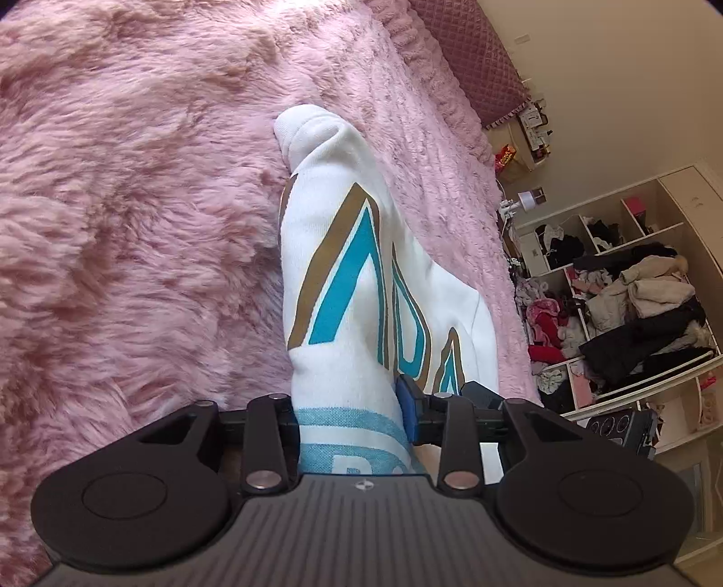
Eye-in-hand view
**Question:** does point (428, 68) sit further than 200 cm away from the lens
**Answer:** Nope

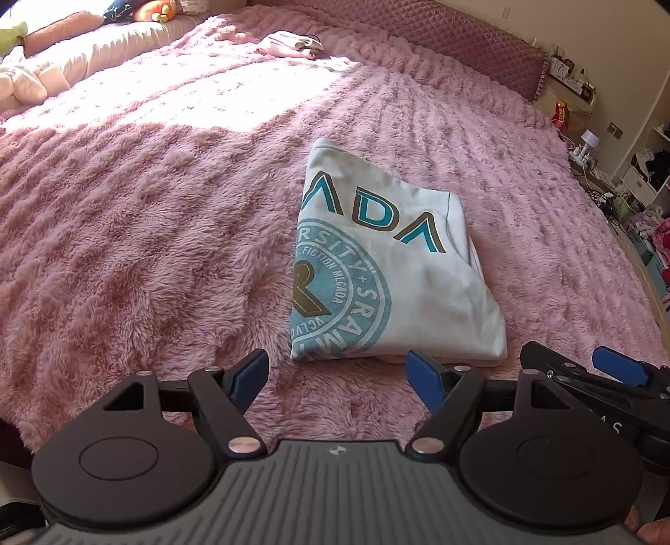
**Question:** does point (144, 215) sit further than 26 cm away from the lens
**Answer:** Yep

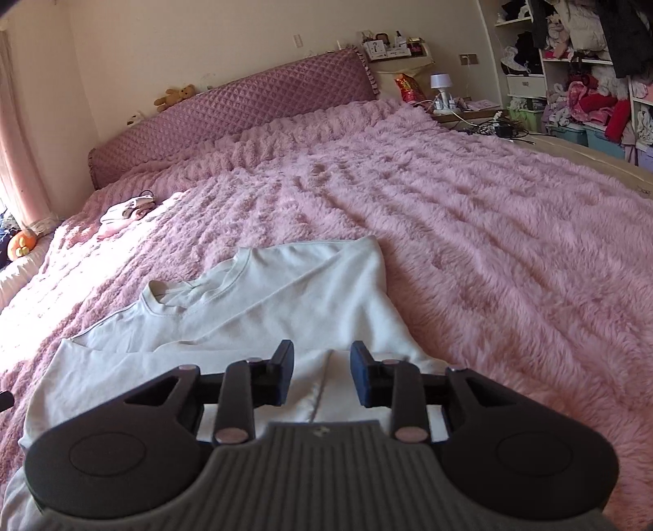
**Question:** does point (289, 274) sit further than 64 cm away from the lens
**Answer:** Nope

